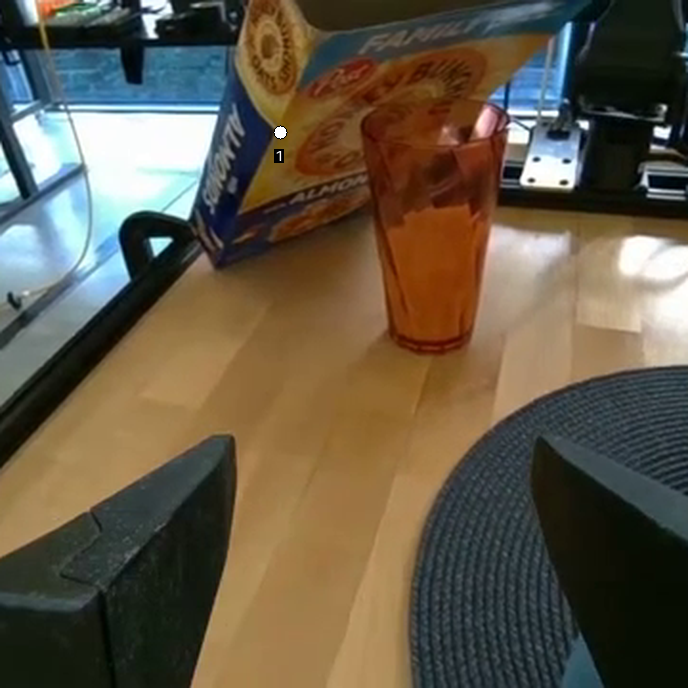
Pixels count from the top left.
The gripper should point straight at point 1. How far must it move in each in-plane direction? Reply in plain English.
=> 1.6 inches left and 2.0 inches up to line up with point 1.
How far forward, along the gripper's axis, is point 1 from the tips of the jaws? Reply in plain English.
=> 12.8 inches more.
